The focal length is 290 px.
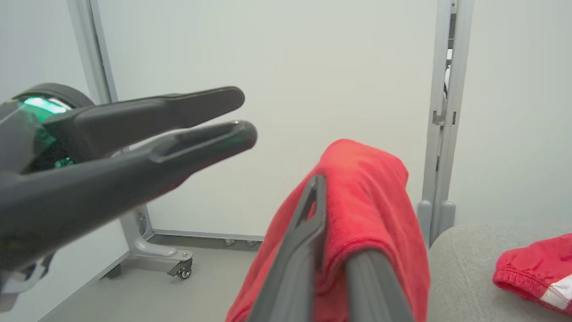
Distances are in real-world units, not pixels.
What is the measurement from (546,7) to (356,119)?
51.1 centimetres

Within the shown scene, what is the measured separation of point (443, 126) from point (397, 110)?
0.433 ft

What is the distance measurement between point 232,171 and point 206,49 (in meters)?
0.36

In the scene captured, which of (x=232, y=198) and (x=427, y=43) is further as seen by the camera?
(x=232, y=198)

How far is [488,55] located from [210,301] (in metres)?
0.99

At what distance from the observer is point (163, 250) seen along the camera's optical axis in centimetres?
94.5

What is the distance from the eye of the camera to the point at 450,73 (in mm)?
683

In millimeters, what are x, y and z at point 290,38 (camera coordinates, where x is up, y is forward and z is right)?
(327, 761, 11)

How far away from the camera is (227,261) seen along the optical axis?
3.258 feet

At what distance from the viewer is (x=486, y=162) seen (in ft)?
2.33

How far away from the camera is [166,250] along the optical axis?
0.94m

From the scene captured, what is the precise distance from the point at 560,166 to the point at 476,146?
0.724ft

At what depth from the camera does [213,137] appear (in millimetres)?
109

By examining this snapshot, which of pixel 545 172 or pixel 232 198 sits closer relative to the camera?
pixel 545 172

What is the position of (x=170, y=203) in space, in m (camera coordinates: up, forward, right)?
(-0.147, 1.033, -0.394)

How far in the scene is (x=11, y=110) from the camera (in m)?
0.13

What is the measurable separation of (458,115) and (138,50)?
921 mm

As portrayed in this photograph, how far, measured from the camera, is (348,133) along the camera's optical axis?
31.06 inches

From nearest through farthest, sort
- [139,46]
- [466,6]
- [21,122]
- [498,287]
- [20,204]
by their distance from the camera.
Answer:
[20,204]
[21,122]
[498,287]
[466,6]
[139,46]

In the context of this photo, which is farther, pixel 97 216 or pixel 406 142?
pixel 406 142

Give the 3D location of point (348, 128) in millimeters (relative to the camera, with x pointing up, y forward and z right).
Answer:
(92, 793, 178)

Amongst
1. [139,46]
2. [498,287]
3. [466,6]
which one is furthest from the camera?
[139,46]

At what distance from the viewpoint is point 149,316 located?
0.81m
